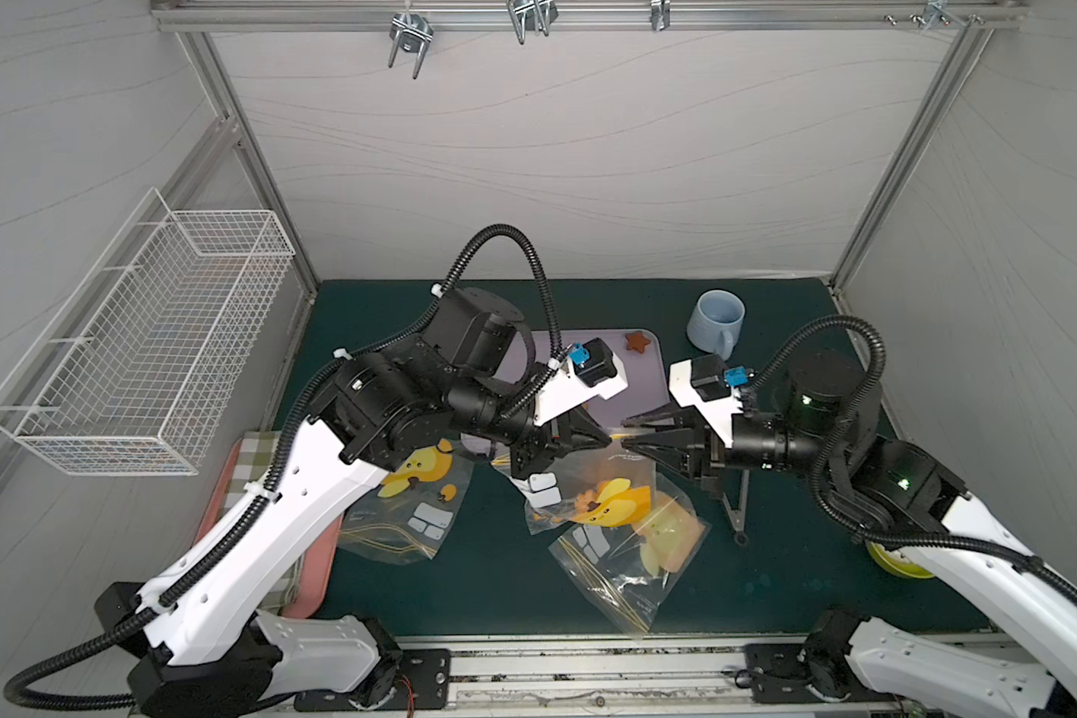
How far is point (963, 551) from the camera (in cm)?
43.3
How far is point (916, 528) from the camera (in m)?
0.44
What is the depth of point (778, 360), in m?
0.45
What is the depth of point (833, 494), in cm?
48.2
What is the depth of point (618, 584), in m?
0.79
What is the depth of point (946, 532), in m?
0.44
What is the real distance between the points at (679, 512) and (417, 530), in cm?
41.6
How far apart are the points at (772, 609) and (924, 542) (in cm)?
46.0
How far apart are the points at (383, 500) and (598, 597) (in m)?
0.38
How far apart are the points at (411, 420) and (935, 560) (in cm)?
43.7
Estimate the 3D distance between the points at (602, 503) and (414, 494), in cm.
39.6
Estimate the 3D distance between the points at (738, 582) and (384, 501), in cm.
57.0
